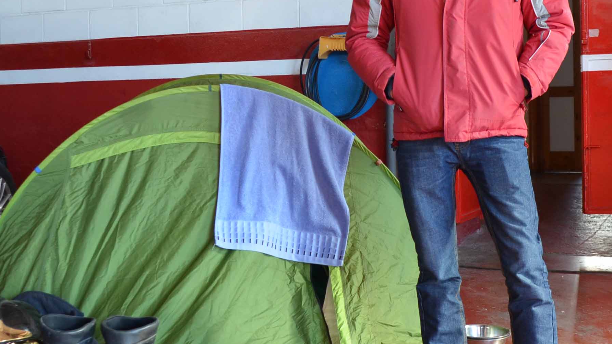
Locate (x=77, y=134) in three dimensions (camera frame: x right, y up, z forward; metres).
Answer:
(-0.78, 0.13, 3.02)

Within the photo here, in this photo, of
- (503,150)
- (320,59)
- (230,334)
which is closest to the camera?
(503,150)

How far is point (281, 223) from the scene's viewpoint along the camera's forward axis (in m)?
2.69

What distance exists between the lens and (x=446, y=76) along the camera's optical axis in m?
2.11

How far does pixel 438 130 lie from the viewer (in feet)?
7.00

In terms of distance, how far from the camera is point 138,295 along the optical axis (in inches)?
107

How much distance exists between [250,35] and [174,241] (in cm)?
239

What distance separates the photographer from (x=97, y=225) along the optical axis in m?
2.86

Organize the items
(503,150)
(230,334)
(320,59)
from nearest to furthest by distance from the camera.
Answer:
(503,150), (230,334), (320,59)

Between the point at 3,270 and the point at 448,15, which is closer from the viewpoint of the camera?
the point at 448,15

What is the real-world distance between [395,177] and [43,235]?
1.19 meters

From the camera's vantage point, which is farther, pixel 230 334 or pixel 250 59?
pixel 250 59

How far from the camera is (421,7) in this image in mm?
2162

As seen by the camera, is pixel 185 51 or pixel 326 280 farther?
pixel 185 51

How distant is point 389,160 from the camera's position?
4.66m

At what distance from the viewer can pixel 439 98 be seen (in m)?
2.12

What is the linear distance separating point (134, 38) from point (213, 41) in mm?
544

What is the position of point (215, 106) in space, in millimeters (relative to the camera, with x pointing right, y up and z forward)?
(-294, 219, 2846)

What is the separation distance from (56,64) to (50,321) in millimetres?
3423

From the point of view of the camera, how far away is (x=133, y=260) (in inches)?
110

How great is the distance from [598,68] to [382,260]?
9.00 ft

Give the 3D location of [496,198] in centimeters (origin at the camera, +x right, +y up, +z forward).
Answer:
(48, -7, 210)

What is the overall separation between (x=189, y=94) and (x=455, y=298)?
46.1 inches
